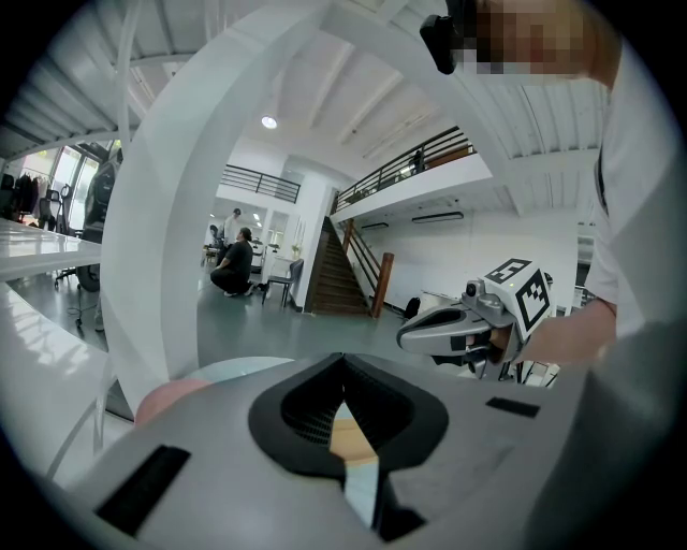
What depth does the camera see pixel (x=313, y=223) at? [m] 2.423 meters
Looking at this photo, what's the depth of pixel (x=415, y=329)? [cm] 18.1 centimeters
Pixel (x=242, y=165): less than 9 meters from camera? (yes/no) yes
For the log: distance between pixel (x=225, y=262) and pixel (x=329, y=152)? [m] 5.194 meters
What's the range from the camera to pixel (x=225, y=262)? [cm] 218.8 centimeters
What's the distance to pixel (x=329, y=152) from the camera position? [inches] 196.2 inches
